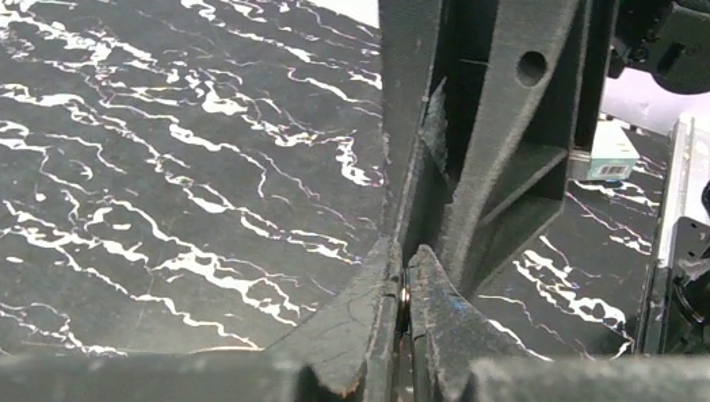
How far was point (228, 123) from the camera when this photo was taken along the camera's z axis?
549 millimetres

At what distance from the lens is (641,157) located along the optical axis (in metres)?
0.596

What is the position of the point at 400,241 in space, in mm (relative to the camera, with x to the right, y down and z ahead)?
(12, 11, 154)

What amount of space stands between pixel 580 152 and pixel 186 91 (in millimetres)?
461

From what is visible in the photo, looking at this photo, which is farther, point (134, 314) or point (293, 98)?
point (293, 98)

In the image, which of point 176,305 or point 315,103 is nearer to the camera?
point 176,305

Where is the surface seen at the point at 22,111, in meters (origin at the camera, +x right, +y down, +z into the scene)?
(-0.283, -0.077, 0.526)

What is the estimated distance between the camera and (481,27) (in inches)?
6.43

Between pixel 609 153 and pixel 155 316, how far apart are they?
418 mm

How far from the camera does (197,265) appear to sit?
1.425 feet

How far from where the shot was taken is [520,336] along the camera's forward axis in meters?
0.422

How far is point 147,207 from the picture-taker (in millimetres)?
466

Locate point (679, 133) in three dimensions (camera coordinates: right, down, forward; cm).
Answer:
(37.3, -7.8, 63.6)

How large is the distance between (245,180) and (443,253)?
365 mm

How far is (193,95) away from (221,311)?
0.814ft

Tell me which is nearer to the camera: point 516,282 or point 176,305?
point 176,305

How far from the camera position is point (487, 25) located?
163mm

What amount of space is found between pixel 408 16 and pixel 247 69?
0.478 m

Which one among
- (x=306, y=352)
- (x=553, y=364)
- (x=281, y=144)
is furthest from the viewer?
(x=281, y=144)

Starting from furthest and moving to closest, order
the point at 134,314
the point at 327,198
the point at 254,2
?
the point at 254,2, the point at 327,198, the point at 134,314

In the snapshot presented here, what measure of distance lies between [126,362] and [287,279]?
0.403 metres

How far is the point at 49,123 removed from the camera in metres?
0.519

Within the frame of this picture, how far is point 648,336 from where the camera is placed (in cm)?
43.3
